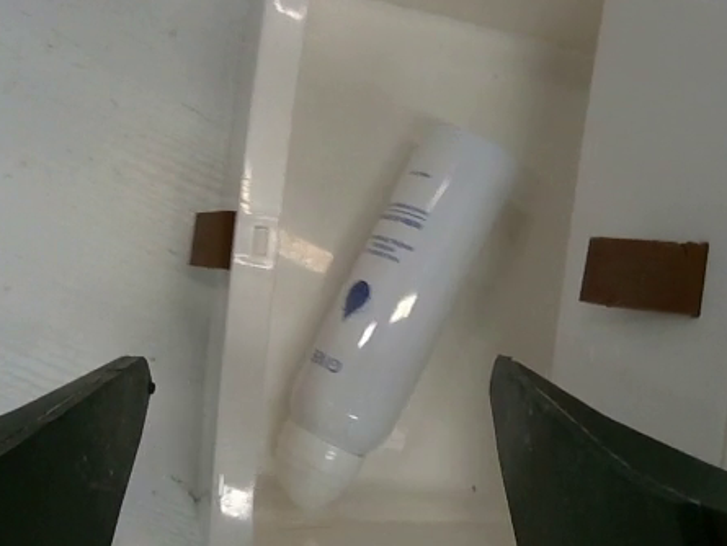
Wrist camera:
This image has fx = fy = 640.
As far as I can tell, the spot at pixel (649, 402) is 18.8 cm from the camera.
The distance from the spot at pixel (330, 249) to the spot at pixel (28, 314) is 12.8 cm.
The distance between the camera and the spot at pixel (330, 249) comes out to 28.7 cm.
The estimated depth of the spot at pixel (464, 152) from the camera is 24.9 cm.
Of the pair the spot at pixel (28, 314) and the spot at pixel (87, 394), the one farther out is the spot at pixel (28, 314).
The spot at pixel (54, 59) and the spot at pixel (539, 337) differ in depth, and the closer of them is the spot at pixel (54, 59).
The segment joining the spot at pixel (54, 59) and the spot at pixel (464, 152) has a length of 16.7 cm.
